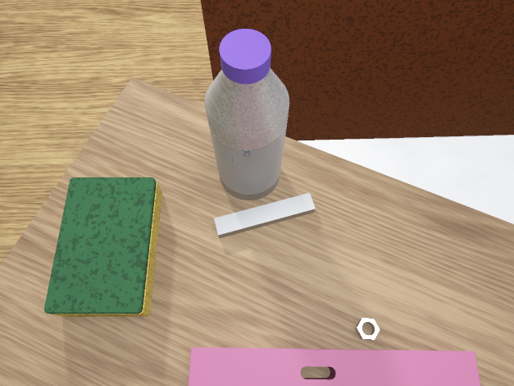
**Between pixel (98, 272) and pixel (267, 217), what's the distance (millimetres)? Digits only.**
147

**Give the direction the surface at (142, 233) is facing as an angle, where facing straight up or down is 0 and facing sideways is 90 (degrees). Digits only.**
0

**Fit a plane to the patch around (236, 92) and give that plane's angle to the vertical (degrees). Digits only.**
27

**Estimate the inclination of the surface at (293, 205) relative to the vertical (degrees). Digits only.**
90

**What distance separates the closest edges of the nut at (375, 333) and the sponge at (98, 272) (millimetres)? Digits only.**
171

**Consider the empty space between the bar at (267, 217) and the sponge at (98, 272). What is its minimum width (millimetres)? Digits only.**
50

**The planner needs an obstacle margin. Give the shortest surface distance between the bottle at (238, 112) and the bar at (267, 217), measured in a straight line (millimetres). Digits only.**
10

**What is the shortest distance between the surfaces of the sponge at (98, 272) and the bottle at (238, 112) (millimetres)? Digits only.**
55

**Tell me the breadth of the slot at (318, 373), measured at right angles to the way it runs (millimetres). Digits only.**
9

